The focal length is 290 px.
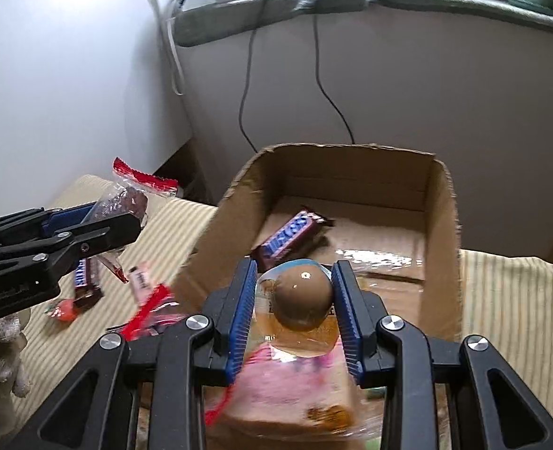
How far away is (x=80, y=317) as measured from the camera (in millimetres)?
250

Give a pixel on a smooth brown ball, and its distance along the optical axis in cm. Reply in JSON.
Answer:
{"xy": [302, 297], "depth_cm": 11.4}

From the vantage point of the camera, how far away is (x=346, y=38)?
38.8 centimetres

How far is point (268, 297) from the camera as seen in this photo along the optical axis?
0.125 m

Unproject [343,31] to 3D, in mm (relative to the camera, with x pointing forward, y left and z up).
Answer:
(381, -106, 307)

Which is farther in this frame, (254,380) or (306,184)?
(306,184)

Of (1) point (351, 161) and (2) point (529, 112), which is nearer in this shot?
(1) point (351, 161)

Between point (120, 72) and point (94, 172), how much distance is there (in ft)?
0.706

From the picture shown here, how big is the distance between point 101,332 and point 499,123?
62.5cm

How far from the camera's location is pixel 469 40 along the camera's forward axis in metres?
0.297

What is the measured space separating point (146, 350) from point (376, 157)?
23.3 cm

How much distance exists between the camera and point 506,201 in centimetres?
45.5

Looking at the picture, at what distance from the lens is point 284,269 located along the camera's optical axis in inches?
4.95

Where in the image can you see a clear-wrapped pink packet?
(289, 392)

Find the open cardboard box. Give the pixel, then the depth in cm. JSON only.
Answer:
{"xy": [444, 222], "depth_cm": 19.1}

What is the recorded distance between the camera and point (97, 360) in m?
0.062

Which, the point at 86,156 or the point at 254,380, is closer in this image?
the point at 254,380

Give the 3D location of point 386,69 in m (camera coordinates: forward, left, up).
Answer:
(0.399, -0.178, 0.249)

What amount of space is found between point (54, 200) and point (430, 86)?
2.298ft

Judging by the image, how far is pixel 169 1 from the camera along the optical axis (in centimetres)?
49.5
